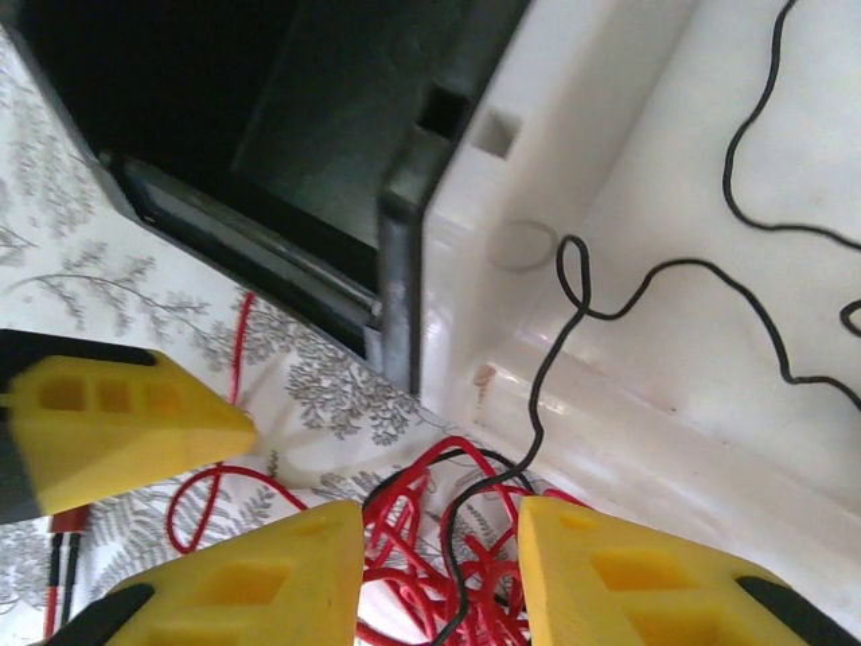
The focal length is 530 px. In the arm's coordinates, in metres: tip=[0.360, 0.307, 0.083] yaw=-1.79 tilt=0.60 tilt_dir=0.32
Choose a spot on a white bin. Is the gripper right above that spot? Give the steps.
White bin: pixel (676, 275)
Spot straight below the gripper: (509, 459)
Offset right in the picture: about 0.046 m
Offset up in the picture: about 0.050 m
Picture right, in the arm's axes = (cos(yaw), sin(yaw)) = (cos(-1.79), sin(-1.79)) = (-0.217, -0.976)
Picture up, in the arm's axes = (-sin(yaw), cos(yaw)) = (0.976, -0.217)
Move = offset right * picture right + offset up * picture up = 0.046 * (-0.217, -0.976) + 0.050 * (0.976, -0.217) = (0.039, -0.056) m
Target = tip + move = (0.360, 0.307) + (0.039, -0.056) = (0.399, 0.251) m
Length of the move = sqrt(0.039^2 + (-0.056)^2) = 0.068 m
Lined up (within 0.02 m)? 0.068 >= 0.02, so no
